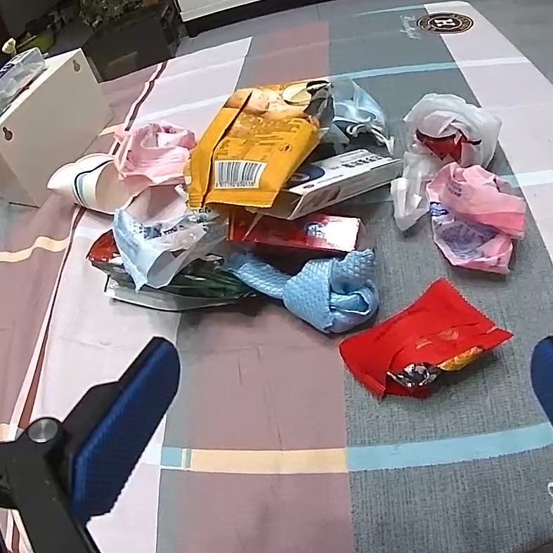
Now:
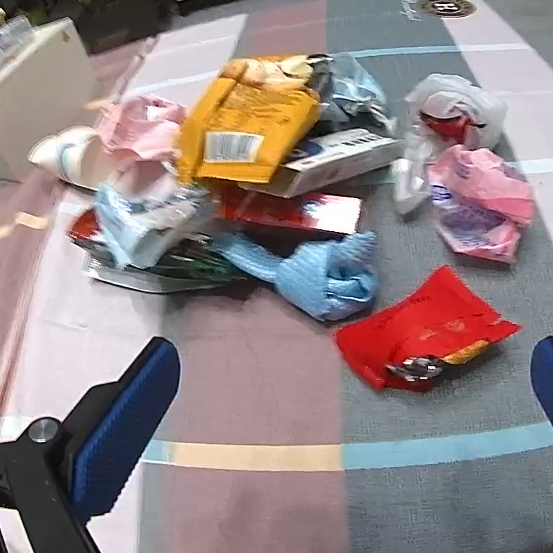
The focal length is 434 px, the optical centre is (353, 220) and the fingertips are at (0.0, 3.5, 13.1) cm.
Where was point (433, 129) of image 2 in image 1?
[430, 148]
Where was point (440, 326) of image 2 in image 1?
[434, 335]
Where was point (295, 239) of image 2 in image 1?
[300, 258]
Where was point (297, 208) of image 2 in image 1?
[301, 229]
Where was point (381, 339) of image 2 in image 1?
[381, 349]
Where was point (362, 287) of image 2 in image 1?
[363, 301]
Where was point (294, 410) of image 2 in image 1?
[301, 416]
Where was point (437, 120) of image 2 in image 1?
[433, 139]
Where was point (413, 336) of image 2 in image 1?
[409, 346]
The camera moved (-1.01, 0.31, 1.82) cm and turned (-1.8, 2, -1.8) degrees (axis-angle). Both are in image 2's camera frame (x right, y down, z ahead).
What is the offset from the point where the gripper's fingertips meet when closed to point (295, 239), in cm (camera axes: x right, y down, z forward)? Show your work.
Match in image 1: (300, 258)
Lens distortion: small
Corrected for the turn = (300, 258) rotated by (1.8, -2, 1.8) degrees = (284, 243)
Parallax in x = 284 - 295 = -11 px
Pixels from centre = 284 - 353 = -69 px
Depth = (focal length * move right - pixels from centre * move ahead) / parallax = (434 * (-1.01) - (-69) * 1.82) / (-11) = (-438.34 - (-125.58)) / (-11) = -312.76 / (-11) = 28.4 cm
Right of the camera = (x - centre x) * depth / focal length = (295 - 353) * 28.4 / 434 = -3.8 cm
Down from the camera = (y - centre y) * depth / focal length = (239 - 220) * 28.4 / 434 = 1.2 cm
Offset = (right, down, depth) - fingertips = (-3.8, 1.2, 28.4) - (0.0, 3.5, 13.1) = (-3.8, -2.3, 15.3) cm
Between the fingers? no
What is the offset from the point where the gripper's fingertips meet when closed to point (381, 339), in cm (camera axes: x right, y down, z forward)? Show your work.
Match in image 1: (381, 349)
Lens distortion: small
Corrected for the turn = (381, 349) rotated by (1.8, -2, 1.8) degrees = (362, 335)
Parallax in x = 362 - 381 = -19 px
Pixels from centre = 362 - 353 = 9 px
Depth = (focal length * move right - pixels from centre * move ahead) / parallax = (434 * (-1.01) - 9 * 1.82) / (-19) = (-438.34 - 16.38) / (-19) = -454.72 / (-19) = 23.9 cm
Right of the camera: about 1.5 cm
Down from the camera: about 6.8 cm
Offset = (right, down, depth) - fingertips = (1.5, 6.8, 23.9) - (0.0, 3.5, 13.1) = (1.5, 3.3, 10.8) cm
Between the fingers? no
